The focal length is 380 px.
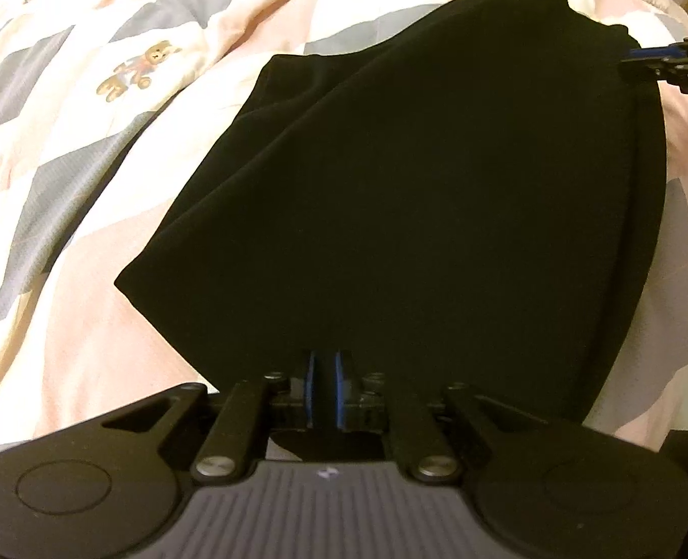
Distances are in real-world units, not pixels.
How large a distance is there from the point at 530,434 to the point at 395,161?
16.0 centimetres

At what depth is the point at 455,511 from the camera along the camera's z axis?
1.99 inches

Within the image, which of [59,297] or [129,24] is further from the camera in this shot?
[129,24]

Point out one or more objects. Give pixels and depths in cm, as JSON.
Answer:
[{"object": "black garment", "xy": [416, 207], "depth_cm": 18.7}]

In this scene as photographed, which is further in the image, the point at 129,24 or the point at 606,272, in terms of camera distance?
the point at 129,24

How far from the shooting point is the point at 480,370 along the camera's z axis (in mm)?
161

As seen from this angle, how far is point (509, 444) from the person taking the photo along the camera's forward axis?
65 millimetres

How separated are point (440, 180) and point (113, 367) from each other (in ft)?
0.679

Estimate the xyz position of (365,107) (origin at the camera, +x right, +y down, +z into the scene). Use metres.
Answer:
(0.013, -0.099, 0.203)

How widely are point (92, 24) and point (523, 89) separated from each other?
1.411 ft

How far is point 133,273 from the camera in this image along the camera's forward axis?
0.171m

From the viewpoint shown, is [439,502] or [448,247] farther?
[448,247]

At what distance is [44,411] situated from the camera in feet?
0.569

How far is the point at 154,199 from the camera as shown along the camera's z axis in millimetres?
210

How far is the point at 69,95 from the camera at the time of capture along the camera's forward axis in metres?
0.241

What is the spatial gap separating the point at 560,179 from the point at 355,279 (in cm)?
13.5

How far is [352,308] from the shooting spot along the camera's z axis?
0.564 feet

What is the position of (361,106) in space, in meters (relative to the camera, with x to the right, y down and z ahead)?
(0.011, -0.099, 0.203)
